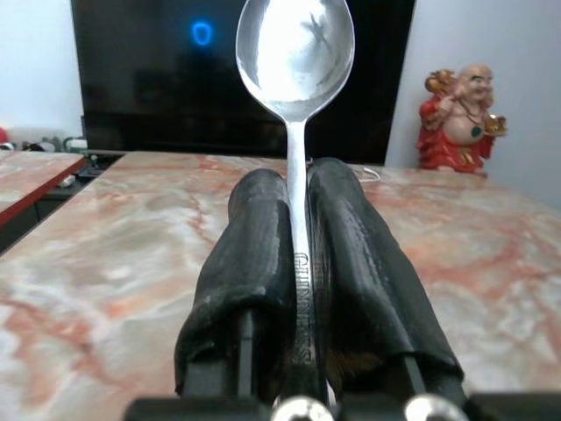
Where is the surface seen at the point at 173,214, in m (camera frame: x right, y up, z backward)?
(-0.154, -0.010, -0.501)

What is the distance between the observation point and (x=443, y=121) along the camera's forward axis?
1279 millimetres

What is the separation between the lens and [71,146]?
125.8 centimetres

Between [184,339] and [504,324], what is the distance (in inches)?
14.71

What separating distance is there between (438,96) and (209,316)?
4.726 feet

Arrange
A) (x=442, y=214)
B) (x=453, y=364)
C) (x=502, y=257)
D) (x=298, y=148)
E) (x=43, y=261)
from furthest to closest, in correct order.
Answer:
(x=442, y=214), (x=502, y=257), (x=43, y=261), (x=298, y=148), (x=453, y=364)

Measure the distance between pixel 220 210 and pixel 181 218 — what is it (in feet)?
0.205

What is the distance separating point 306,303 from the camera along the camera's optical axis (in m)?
0.075

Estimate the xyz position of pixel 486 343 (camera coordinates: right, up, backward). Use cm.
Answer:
(18.5, -12.2, -31.2)

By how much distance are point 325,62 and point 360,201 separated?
6.1cm

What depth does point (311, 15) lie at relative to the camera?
0.380ft

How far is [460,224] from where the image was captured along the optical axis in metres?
0.582

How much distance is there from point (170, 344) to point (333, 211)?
248 millimetres

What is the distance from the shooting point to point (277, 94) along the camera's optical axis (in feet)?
0.390

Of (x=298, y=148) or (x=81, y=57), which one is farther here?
(x=81, y=57)

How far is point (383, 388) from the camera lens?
65 mm

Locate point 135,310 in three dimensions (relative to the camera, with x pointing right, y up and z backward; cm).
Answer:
(-12.8, -9.0, -30.7)

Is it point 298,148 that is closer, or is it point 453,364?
point 453,364

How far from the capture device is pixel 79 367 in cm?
24.5

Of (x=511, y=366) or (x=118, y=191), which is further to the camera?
(x=118, y=191)

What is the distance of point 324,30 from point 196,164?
2.269ft

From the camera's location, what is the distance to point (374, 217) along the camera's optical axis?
0.073 metres

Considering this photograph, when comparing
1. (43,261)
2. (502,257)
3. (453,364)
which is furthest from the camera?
(502,257)
